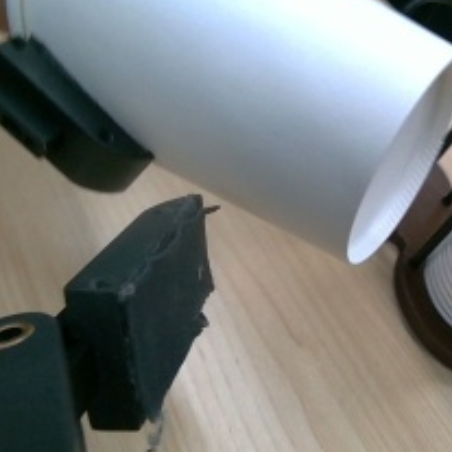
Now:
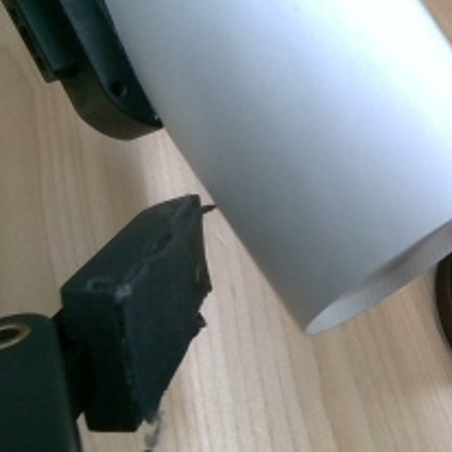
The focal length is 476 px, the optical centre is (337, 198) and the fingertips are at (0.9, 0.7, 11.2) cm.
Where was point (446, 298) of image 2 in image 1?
[407, 301]
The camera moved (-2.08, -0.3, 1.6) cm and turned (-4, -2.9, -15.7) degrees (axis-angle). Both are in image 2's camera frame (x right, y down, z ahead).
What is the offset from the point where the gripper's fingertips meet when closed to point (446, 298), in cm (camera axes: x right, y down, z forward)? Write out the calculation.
In image 1: (407, 301)
Lens distortion: small
With the camera's turn undone = (407, 301) rotated by (4, 2.9, 15.7) degrees = (404, 286)
Shift in x = 404 - 446 = -42 px
Pixels from centre = 404 - 337 = 67 px
Depth = (focal length * move right - pixels from centre * move ahead) / shift = (476 * (-2.08) - 67 * 1.6) / (-42) = (-990.08 - 107.2) / (-42) = -1097.28 / (-42) = 26.1 cm
Right of the camera = (x - centre x) * depth / focal length = (446 - 337) * 26.1 / 476 = 6.0 cm
Down from the camera = (y - centre y) * depth / focal length = (298 - 198) * 26.1 / 476 = 5.5 cm
From the fingertips = (right, down, depth) - fingertips = (6.0, 5.5, 26.1) - (0.9, 0.7, 11.2) = (5.1, 4.8, 14.9) cm
Is that point where the fingertips would close? no
